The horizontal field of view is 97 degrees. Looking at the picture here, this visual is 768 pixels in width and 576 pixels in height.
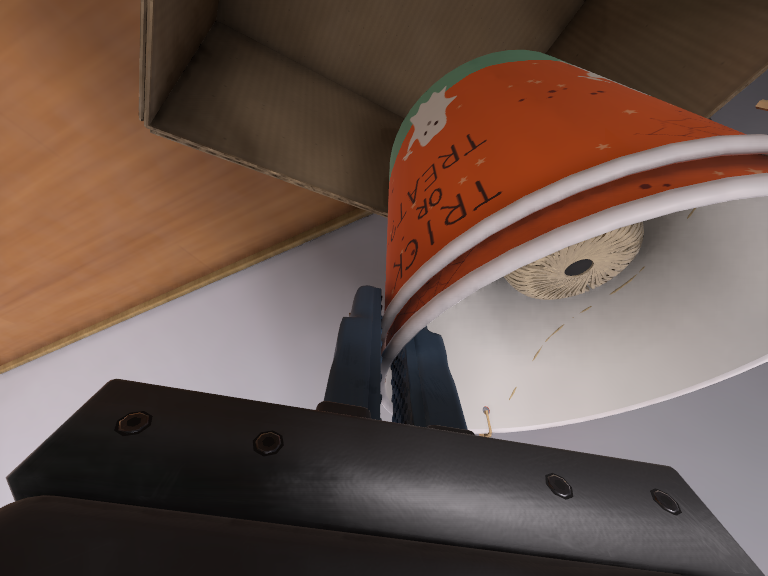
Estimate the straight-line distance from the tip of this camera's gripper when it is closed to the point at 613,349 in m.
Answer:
0.154

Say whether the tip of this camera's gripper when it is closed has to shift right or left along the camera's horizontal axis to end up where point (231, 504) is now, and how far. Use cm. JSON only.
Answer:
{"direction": "left", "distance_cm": 2.1}

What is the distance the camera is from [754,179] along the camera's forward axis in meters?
0.072

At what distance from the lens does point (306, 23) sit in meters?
0.380

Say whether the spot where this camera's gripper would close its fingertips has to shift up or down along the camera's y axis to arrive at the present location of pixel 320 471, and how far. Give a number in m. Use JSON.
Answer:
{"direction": "down", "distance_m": 0.019}

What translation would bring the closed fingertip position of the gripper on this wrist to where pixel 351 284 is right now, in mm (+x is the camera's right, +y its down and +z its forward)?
(-49, -15, 357)

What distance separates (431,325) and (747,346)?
152mm

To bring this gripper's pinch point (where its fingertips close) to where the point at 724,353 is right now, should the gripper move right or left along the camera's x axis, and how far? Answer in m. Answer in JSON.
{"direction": "right", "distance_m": 0.166}

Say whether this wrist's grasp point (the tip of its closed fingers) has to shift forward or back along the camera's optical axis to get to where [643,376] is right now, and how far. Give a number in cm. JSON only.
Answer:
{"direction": "forward", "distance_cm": 4.4}

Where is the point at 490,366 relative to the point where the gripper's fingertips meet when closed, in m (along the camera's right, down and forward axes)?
(0.070, 0.043, 0.075)

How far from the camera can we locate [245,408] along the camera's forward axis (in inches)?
2.37

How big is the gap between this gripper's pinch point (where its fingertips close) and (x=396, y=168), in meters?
0.082

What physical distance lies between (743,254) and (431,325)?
152 millimetres

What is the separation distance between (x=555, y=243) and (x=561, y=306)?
0.179 meters

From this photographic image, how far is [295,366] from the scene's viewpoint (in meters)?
0.467

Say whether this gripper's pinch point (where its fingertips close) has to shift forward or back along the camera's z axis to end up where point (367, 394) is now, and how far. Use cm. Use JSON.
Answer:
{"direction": "back", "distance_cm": 6.5}

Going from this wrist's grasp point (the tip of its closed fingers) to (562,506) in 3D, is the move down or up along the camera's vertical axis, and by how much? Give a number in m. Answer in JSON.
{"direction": "down", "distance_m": 0.027}

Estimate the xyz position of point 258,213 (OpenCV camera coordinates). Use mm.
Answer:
(-211, -125, 574)

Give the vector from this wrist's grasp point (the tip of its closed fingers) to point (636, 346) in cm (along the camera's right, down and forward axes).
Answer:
(14.8, 2.5, 4.9)

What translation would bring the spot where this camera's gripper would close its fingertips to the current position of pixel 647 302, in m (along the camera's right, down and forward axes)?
(0.153, -0.001, 0.047)
